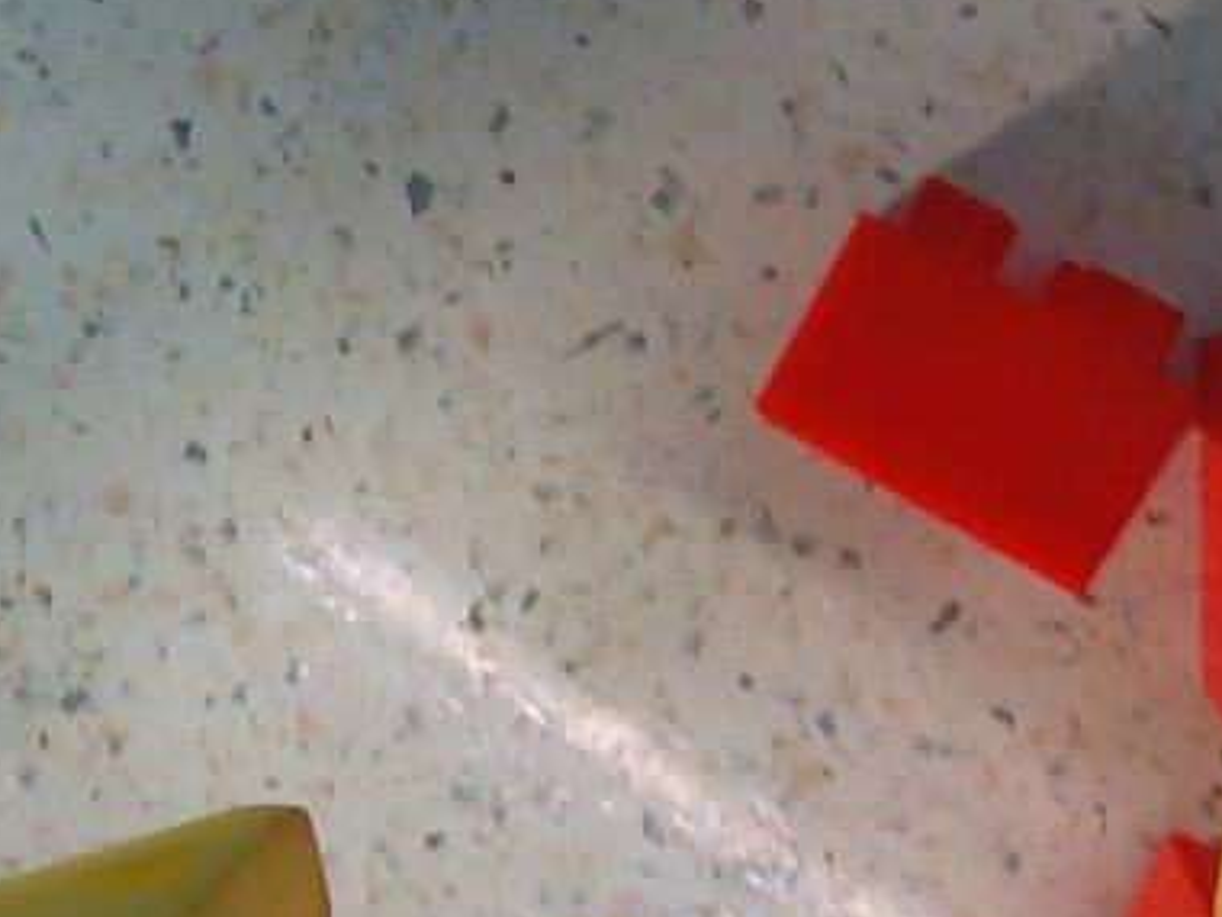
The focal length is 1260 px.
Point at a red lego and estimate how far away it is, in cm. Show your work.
Position in the image: (1021, 413)
Edge pixels: (823, 283), (1157, 469)
Span in the image = sqrt((1157 - 823)**2 + (469 - 283)**2) = 382 px
Physical span ~ 3.1 cm
Depth = focal length * physical span / span in the image = 1260 * 3.1 / 382 = 10.2 cm
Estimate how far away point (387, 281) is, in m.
0.14
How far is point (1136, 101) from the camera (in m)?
0.13
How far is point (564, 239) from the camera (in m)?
0.14
